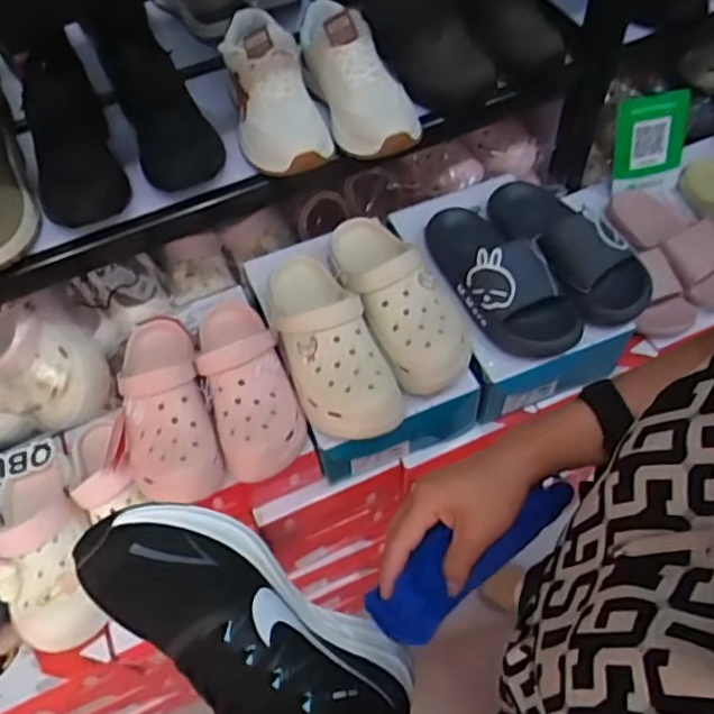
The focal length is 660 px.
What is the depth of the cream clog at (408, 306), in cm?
80.0
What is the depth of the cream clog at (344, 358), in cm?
79.0
